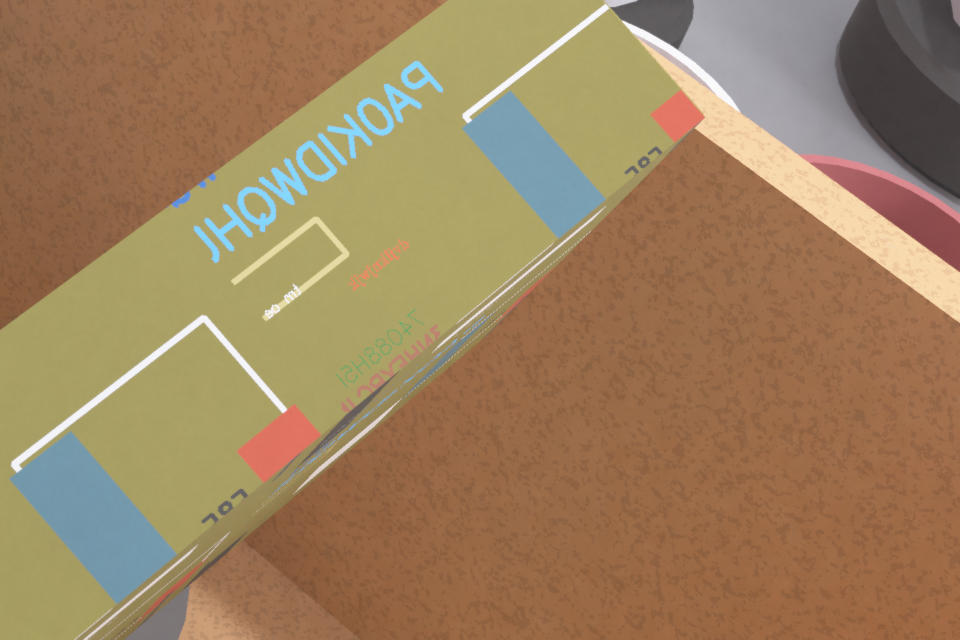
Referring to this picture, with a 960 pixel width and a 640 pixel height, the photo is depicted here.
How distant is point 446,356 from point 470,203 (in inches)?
2.31

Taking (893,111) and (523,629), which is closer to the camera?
(523,629)

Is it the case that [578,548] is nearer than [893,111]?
Yes

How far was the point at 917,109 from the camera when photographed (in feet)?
2.548

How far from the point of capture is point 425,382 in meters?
0.425

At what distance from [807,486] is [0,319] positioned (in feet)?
0.710

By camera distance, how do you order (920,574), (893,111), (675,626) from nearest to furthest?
(920,574), (675,626), (893,111)

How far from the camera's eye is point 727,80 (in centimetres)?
79.0

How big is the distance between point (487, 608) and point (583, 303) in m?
0.084

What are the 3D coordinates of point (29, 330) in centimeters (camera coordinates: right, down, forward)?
(-5.7, 0.1, 31.9)

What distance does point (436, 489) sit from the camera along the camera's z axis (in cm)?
53.6

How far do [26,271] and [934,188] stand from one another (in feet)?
1.046

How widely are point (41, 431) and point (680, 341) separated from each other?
0.191 m

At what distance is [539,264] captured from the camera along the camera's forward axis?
371 mm

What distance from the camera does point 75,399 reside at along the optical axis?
318 mm

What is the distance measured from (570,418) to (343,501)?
0.235 ft

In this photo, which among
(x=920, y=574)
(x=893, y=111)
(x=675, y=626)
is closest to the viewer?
(x=920, y=574)

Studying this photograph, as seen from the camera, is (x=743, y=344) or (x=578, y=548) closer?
(x=743, y=344)

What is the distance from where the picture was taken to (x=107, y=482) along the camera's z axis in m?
0.315

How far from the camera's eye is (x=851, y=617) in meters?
0.484

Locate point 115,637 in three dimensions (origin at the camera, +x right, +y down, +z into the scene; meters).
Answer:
(-0.055, 0.048, 0.379)

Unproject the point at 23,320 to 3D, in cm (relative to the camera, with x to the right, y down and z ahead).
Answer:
(-5.8, 0.0, 31.9)

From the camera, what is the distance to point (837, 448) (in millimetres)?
470
